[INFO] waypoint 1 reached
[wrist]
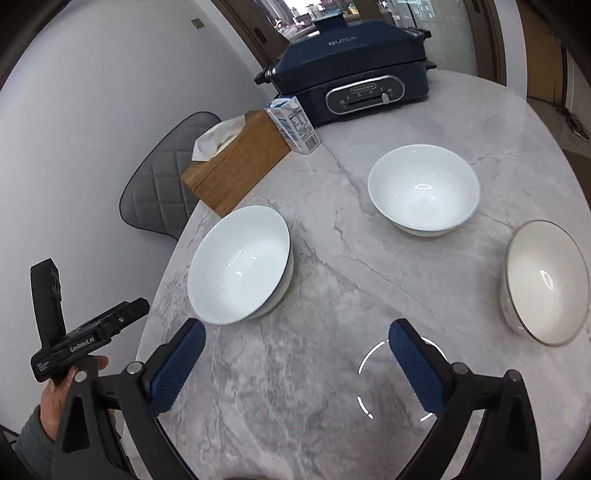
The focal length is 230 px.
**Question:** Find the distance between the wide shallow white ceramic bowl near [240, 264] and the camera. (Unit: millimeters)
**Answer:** 337 mm.

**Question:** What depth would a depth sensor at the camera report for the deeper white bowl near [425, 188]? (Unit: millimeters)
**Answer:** 248 mm.

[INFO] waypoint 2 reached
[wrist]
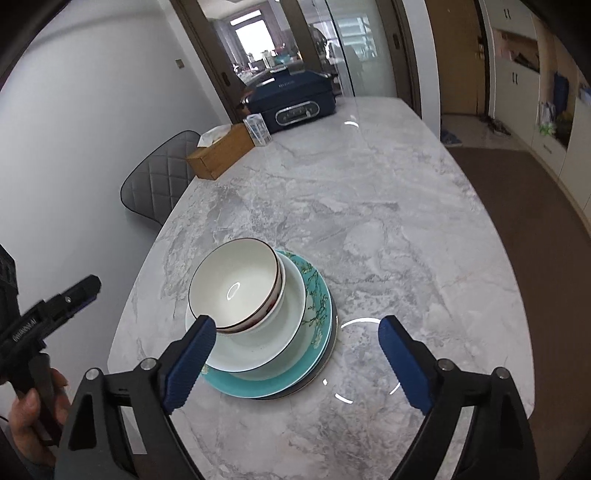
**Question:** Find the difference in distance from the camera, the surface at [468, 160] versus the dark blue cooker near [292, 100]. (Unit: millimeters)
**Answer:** 772 mm.

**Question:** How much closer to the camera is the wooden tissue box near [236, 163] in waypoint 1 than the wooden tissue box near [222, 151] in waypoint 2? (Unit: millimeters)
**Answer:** 247 mm.

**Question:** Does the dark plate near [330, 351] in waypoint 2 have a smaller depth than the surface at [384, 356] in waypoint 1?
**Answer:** No.

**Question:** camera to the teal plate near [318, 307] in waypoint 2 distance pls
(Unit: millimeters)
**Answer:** 271 mm.

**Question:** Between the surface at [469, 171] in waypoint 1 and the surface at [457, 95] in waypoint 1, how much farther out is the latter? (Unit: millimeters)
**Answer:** 136 mm.

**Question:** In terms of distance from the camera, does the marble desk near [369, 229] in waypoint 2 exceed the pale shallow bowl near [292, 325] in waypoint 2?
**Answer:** Yes.

